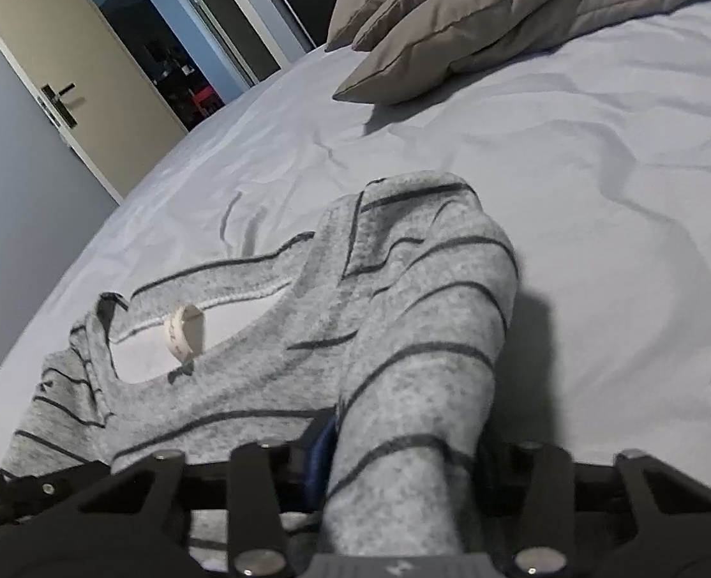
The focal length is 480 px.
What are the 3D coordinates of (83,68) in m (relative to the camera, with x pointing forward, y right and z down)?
(1.968, -1.424, -1.133)

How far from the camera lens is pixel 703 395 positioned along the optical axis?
4.43 inches

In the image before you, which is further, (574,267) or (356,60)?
(356,60)

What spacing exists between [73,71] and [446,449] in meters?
2.579

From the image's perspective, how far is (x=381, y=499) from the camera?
0.080m

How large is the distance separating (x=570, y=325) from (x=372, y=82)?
1.078 feet

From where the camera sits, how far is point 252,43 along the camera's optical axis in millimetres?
3609

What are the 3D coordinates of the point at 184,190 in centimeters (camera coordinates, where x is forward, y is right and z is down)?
(71.8, -27.4, -15.7)

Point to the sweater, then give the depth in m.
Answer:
(257,379), 0.173 m

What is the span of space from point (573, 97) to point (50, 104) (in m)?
2.248

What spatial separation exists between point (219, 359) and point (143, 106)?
2.654 meters

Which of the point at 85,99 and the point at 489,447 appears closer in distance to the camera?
the point at 489,447

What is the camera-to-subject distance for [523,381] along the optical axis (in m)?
0.154

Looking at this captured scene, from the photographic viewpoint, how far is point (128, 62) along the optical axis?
2.300 metres

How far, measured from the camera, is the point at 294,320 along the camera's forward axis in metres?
0.190

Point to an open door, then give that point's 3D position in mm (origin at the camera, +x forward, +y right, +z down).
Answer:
(46, 41), at (1757, -1563, -1227)

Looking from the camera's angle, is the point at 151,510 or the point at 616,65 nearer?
the point at 151,510

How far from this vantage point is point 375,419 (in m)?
0.095

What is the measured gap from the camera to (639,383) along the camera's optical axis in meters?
0.129
